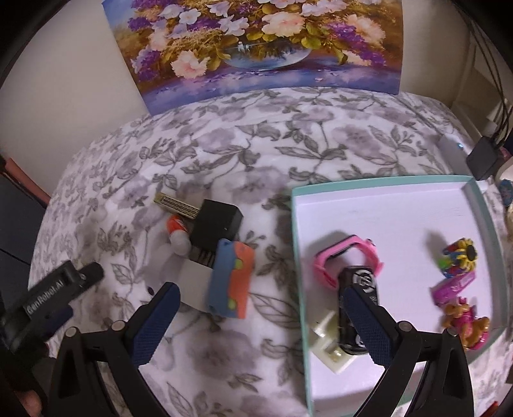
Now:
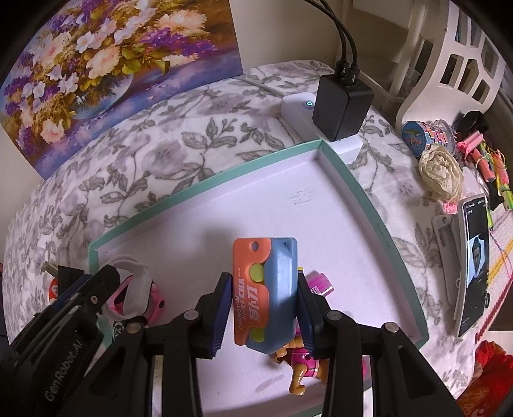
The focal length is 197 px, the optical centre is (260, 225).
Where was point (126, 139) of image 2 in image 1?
[302, 105]
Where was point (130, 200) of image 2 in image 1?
[330, 164]
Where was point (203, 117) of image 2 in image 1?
[386, 121]
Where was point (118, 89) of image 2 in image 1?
[290, 56]
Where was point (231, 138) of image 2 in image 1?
[411, 149]
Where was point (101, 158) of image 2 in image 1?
[265, 112]
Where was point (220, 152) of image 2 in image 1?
[407, 156]
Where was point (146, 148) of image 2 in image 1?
[332, 123]
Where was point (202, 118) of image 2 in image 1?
[386, 120]
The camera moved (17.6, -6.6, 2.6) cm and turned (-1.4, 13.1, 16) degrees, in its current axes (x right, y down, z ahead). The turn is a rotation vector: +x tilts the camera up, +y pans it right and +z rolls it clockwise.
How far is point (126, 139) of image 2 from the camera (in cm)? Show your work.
Same point in image 1: (302, 105)
Lens distortion: too large to triangulate
Estimated depth ≈ 26.5 cm
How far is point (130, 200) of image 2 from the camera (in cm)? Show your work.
Same point in image 1: (330, 164)
Lens distortion: too large to triangulate
Estimated depth ≈ 21.5 cm
